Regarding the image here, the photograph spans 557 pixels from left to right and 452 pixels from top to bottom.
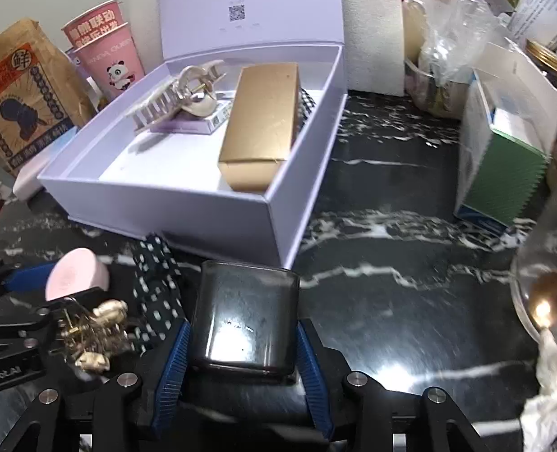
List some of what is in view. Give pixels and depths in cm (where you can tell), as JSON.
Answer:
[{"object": "dark glossy rectangular case", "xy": [246, 319], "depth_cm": 10.2}, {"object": "green-white carton", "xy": [505, 161]}]

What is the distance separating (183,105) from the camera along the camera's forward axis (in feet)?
0.768

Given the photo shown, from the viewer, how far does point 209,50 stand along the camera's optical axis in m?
0.274

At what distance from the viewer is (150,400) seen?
60 millimetres

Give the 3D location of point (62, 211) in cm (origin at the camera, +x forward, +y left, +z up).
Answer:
(23.1, 22.9, 2.2)

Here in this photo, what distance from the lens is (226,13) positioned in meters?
0.242

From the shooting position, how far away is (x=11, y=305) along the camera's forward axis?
0.535 ft

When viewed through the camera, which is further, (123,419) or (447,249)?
(447,249)

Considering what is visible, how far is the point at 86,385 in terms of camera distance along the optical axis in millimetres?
119

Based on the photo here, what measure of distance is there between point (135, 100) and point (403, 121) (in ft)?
0.944

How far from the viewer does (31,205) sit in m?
0.259

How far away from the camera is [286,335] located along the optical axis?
0.098m

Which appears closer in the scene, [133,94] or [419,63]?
[419,63]

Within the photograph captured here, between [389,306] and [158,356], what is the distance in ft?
0.371

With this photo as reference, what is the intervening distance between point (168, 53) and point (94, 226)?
0.795 ft

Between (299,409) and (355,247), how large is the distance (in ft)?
0.309

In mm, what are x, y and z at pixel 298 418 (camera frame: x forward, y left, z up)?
(105, -12, -88)

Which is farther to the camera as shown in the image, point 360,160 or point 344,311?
point 360,160
